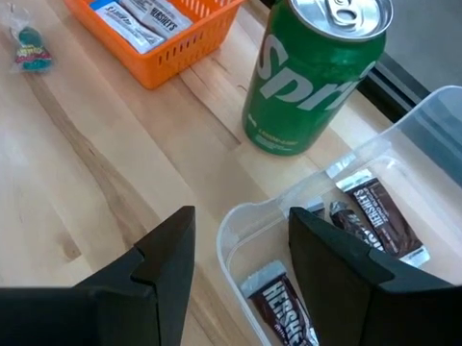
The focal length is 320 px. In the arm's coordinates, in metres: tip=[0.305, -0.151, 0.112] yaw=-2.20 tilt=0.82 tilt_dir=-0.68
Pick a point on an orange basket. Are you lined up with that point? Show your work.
Orange basket: at (154, 66)
Going straight down, the gripper lands at: (227, 274)
Gap right in the picture: about -0.056 m
Gap up in the picture: about 0.143 m
Picture right, in the arm's axes = (cos(yaw), sin(yaw)) = (cos(-2.20), sin(-2.20)) = (-0.589, -0.808)
Picture up, in the arm's axes = (-sin(yaw), cos(yaw)) = (0.808, -0.589)
Move = gap right * picture right + gap up * picture up = -0.056 * (-0.589, -0.808) + 0.143 * (0.808, -0.589) = (0.149, -0.039) m
Goal = tip + move = (0.305, -0.151) + (0.149, -0.039) = (0.454, -0.190) m
Distance to move = sqrt(0.149^2 + (-0.039)^2) = 0.154 m
Lined up (within 0.02 m)? 0.154 >= 0.02, so no
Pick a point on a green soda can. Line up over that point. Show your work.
Green soda can: at (324, 37)
Going straight down, the gripper lands at: (227, 274)
Gap right in the picture: about 0.039 m
Gap up in the picture: about 0.093 m
Picture right, in the arm's axes = (cos(yaw), sin(yaw)) = (cos(-2.20), sin(-2.20)) = (-0.589, -0.808)
Picture up, in the arm's axes = (-sin(yaw), cos(yaw)) = (0.808, -0.589)
Move = gap right * picture right + gap up * picture up = 0.039 * (-0.589, -0.808) + 0.093 * (0.808, -0.589) = (0.052, -0.086) m
Goal = tip + move = (0.305, -0.151) + (0.052, -0.086) = (0.357, -0.237) m
Distance to move = sqrt(0.052^2 + (-0.086)^2) = 0.100 m
Lined up before the move (within 0.02 m)? 0.100 >= 0.02, so no
